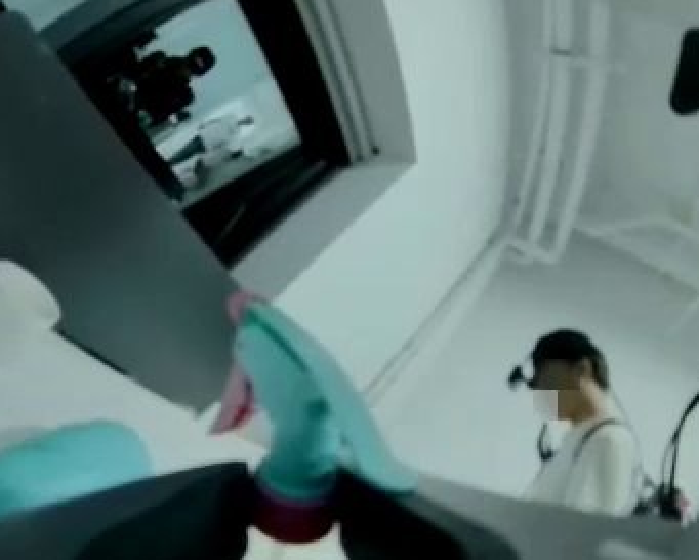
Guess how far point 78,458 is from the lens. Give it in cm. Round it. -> 13cm
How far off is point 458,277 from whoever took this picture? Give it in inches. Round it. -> 78in
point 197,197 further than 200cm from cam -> no
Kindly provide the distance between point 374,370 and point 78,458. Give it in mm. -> 1592mm
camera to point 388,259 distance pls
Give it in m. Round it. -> 1.20m
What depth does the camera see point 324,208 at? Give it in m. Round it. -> 1.03m
